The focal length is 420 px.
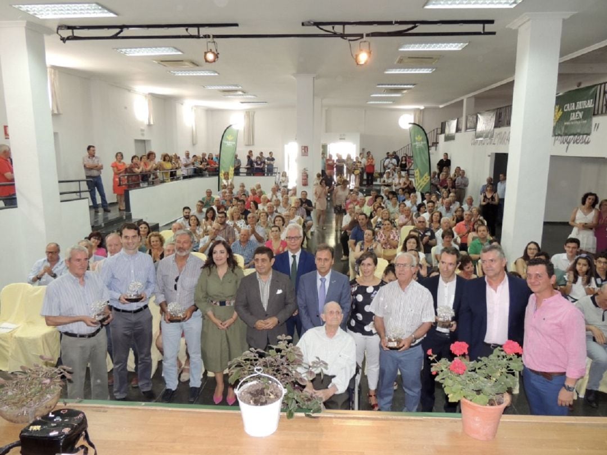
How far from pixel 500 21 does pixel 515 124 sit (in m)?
1.67

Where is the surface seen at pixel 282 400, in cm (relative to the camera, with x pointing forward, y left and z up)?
(193, 10, -79)

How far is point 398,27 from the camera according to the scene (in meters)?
7.04

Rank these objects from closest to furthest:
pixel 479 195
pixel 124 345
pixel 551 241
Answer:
pixel 124 345, pixel 551 241, pixel 479 195

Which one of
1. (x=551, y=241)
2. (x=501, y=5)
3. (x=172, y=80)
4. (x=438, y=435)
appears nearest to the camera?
(x=438, y=435)

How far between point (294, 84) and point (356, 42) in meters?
6.03

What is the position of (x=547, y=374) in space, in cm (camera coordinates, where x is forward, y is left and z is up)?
(292, -168, -102)

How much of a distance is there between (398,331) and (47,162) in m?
6.39

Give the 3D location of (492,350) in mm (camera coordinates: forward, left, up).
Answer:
(3270, -1460, -955)

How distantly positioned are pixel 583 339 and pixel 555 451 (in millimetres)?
1246

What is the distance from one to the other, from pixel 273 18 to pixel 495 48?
4769mm

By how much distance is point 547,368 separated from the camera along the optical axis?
291 cm

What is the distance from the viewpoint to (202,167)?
17641 mm

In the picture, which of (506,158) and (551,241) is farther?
(506,158)

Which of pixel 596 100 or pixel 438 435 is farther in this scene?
pixel 596 100

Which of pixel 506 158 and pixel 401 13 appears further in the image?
pixel 506 158

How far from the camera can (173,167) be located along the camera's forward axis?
603 inches

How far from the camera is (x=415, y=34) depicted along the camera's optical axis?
7.30 m

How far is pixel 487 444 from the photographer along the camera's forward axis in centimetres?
185

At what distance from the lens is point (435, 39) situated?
7.82 m

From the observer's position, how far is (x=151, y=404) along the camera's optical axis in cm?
212

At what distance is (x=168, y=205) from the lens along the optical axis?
13602 millimetres

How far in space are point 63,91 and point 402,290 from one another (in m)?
11.8
